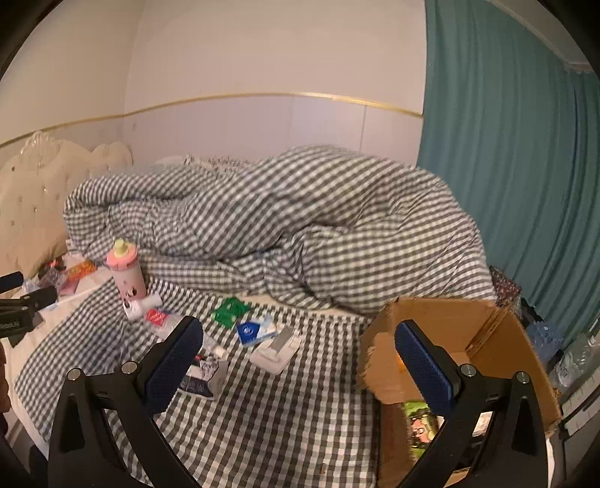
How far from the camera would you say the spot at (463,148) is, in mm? 1046 mm.
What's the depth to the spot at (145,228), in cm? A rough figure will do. 50 cm.
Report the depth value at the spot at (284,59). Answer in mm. 943 mm.
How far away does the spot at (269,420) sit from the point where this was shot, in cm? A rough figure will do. 28 cm.
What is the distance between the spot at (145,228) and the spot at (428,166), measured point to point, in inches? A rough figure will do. 55 in.
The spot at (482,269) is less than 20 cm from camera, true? No.
